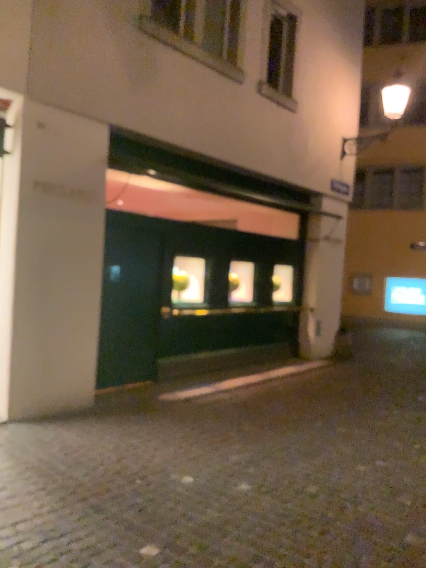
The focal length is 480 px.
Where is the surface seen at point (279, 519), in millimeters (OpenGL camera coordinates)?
(424, -1516, -3023)

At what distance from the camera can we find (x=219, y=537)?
2.80 metres

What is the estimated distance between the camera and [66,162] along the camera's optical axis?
193 inches

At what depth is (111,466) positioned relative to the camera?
3781 millimetres

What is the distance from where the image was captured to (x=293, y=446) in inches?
171

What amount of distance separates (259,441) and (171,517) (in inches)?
62.3

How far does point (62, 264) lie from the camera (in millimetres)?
4883

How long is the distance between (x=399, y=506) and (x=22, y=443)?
3.01 meters

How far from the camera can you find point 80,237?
4996mm

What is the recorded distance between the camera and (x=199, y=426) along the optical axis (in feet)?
15.8

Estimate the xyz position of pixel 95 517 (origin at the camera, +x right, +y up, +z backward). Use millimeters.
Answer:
(-733, -1501, -3020)

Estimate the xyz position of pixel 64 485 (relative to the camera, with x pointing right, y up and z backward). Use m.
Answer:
(-1.05, -1.48, -3.42)

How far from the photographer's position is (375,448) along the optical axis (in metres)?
4.34

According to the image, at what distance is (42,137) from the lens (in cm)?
484
